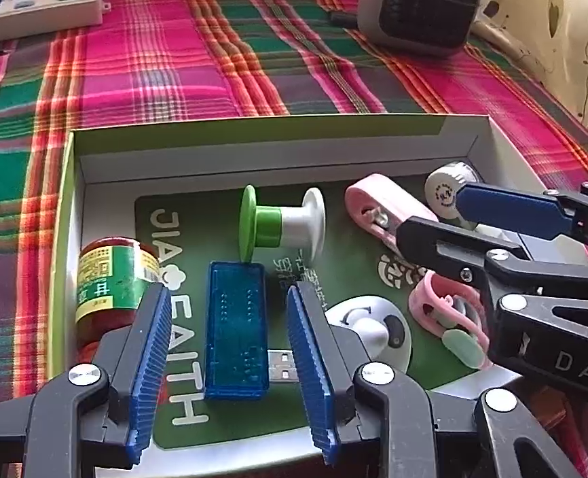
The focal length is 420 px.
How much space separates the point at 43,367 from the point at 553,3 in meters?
0.685

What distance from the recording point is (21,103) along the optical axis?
0.214 meters

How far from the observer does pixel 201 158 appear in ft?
0.647

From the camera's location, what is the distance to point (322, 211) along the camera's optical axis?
0.165 m

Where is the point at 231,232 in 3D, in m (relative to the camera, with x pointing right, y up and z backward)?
(-0.028, 0.003, -0.191)

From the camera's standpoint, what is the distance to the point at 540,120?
1.114 feet

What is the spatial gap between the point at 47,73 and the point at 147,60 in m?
0.075

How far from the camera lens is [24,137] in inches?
7.87

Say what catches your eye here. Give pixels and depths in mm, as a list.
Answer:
- shallow box [268, 132]: 198 mm
- blue USB stick [235, 330]: 145 mm

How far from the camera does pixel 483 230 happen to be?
0.214 meters

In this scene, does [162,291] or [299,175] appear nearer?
[162,291]

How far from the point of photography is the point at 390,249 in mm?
203

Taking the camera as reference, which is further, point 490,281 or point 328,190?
point 328,190

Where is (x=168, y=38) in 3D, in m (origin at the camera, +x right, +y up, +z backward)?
(-0.100, 0.163, -0.302)

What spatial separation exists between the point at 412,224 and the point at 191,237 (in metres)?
0.095

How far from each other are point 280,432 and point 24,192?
0.164 m

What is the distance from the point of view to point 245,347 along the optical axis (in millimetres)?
143

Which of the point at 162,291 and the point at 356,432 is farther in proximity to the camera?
the point at 162,291
